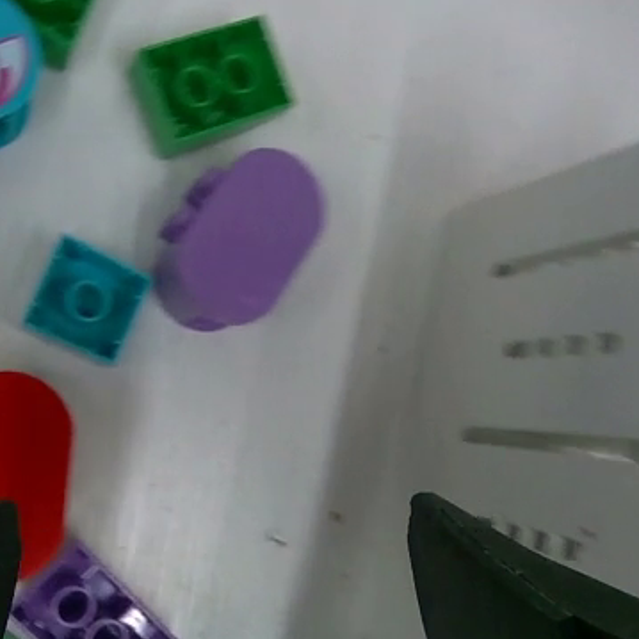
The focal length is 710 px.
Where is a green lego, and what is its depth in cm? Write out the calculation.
Position in the image: (209, 84)
Opposite edges: (141, 108), (276, 61)
Span in pixels = √((276 − 141)² + (108 − 61)²) = 143 px
Actual span ≈ 5.0 cm
Depth = focal length × actual span / span in pixels = 710 × 5.0 / 143 = 24.8 cm
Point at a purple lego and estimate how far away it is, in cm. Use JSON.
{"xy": [79, 613], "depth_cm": 22.7}
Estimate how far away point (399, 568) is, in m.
0.282
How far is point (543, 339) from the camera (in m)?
0.231
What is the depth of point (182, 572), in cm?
25.9
